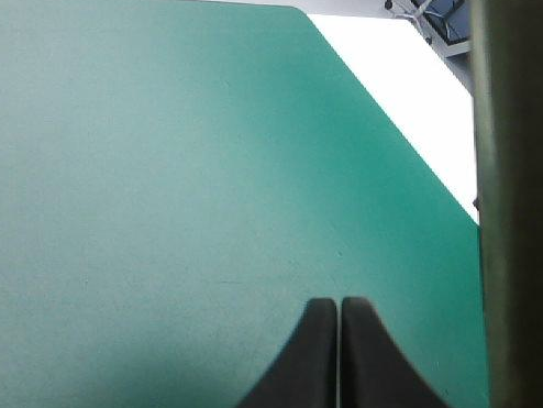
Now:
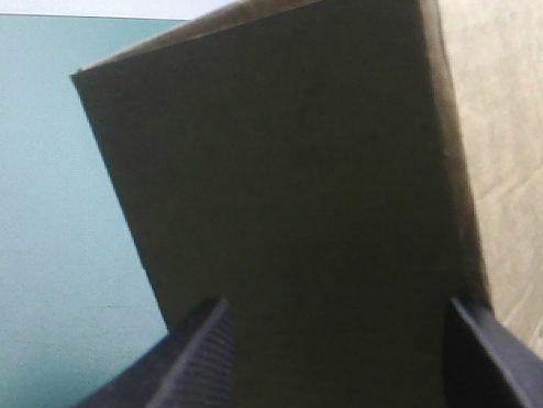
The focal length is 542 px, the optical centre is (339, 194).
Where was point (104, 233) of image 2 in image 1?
[216, 212]
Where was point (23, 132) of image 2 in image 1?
[142, 111]
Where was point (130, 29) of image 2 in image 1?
[228, 13]
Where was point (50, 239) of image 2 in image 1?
[170, 214]
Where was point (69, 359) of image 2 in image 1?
[192, 330]
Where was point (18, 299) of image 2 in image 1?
[146, 270]
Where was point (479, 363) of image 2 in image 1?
on the gripper
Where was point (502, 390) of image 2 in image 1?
on the gripper
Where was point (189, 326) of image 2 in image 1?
on the gripper
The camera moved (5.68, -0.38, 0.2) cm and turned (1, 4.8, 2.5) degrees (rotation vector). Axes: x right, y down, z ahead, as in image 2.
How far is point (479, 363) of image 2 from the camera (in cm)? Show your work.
In image 1: it moves with the camera, so can't triangulate
Depth by eye ≈ 9.4 cm
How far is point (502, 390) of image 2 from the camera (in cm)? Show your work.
In image 1: it moves with the camera, so can't triangulate
Depth by eye ≈ 8.4 cm
